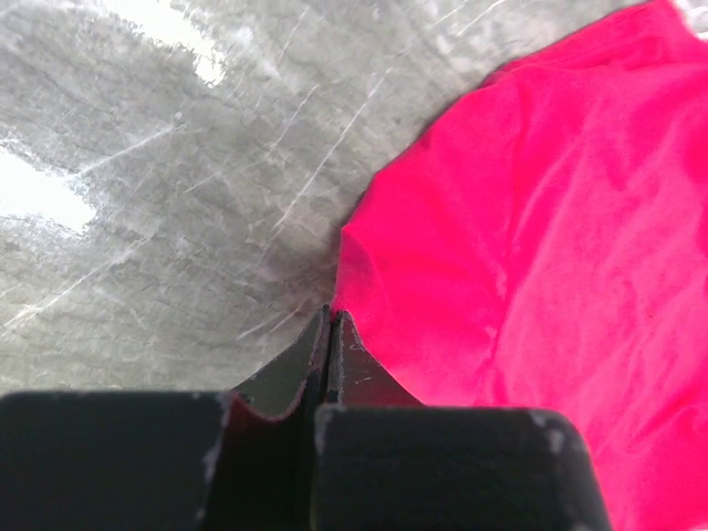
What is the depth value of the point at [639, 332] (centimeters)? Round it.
About 35 centimeters.
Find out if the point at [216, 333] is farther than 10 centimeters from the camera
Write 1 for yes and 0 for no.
1
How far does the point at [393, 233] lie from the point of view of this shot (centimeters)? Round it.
22 centimeters, roughly.
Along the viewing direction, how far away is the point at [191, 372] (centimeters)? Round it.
The camera is 21 centimeters from the point at [191, 372].
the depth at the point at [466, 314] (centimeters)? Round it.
Approximately 25 centimeters.
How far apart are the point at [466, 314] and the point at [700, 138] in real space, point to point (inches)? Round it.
Just about 8 inches.
